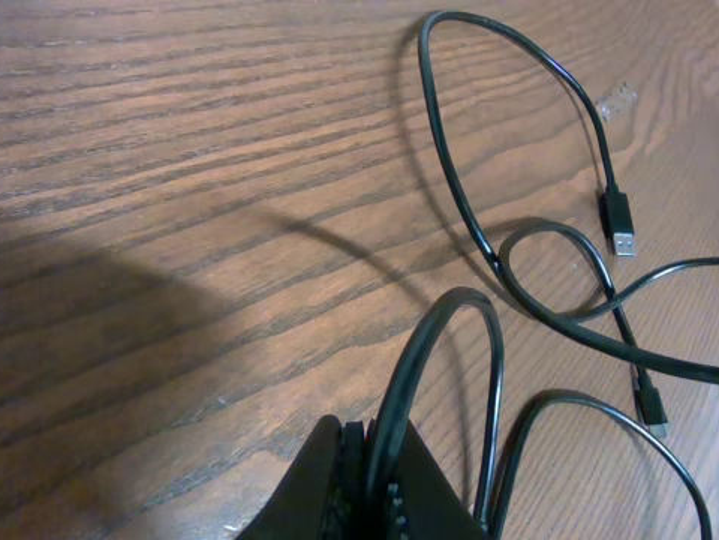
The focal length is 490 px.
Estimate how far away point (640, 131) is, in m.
0.366
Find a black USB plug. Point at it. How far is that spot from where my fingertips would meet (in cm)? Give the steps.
Where the fingertips would meet: at (361, 442), depth ≈ 9.5 cm
Black USB plug: at (613, 200), depth ≈ 28.7 cm
Forward = object depth - fingertip depth = 28.7 - 9.5 = 19.2 cm
Right of the fingertips ≈ 14.7 cm
Down from the fingertips ≈ -7.5 cm
Straight-line distance = √(forward² + right² + down²) = √(19.2² + 14.7² + (-7.5)²) = 25.3 cm
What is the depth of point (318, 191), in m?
0.168
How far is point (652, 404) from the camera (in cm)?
25.4
